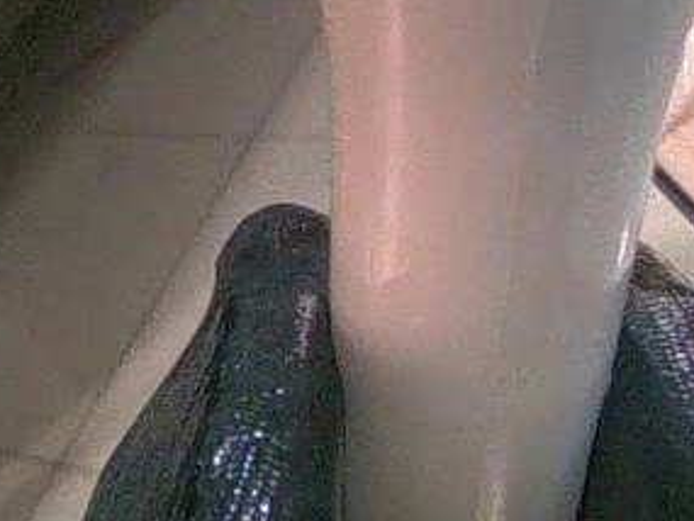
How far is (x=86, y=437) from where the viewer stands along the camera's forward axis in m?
1.053

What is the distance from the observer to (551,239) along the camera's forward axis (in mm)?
61

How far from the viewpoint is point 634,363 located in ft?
0.242

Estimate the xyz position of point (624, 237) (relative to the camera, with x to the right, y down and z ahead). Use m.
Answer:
(0.018, -0.002, 0.064)

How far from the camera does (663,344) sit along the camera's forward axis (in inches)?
2.90

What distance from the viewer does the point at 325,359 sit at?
2.87 inches

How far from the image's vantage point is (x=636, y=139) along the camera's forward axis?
0.060m

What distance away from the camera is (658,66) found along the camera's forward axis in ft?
0.194

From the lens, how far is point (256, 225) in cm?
9.2

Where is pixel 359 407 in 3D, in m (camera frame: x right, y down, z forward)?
(0.001, 0.011, 0.073)

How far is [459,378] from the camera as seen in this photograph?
67mm
